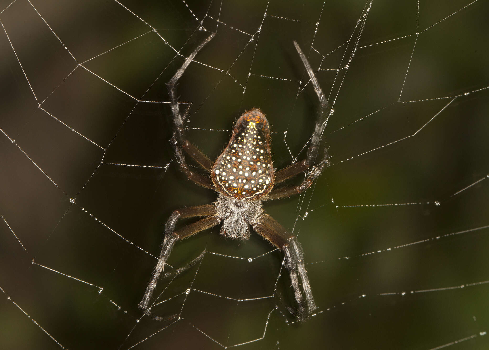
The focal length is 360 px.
Work out how long the spider is.
(A) 12.7 cm
(B) 8.3 cm
(C) 3.6 cm
(D) 5.5 cm
C
Compute the depth of the spider in camera coordinates.
(A) 2.9 cm
(B) 6.0 cm
(C) 4.2 cm
(D) 2.0 cm
C
